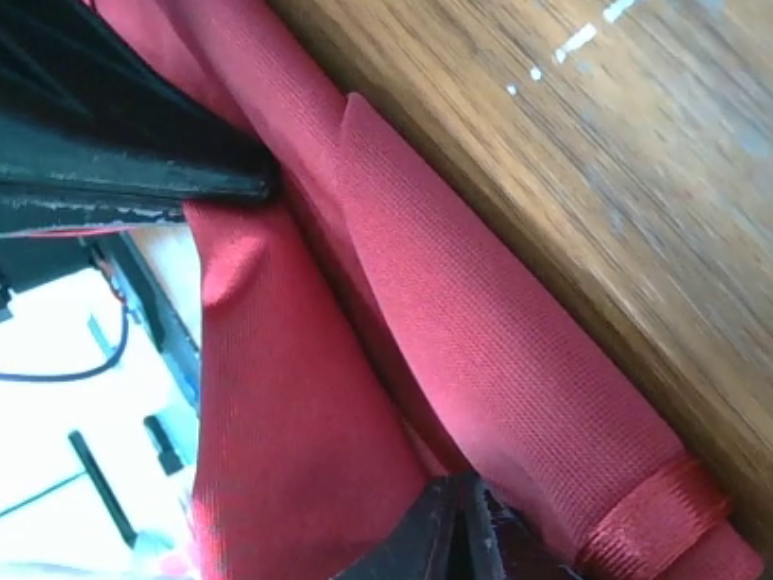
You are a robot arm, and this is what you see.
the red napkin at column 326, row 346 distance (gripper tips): 4 cm
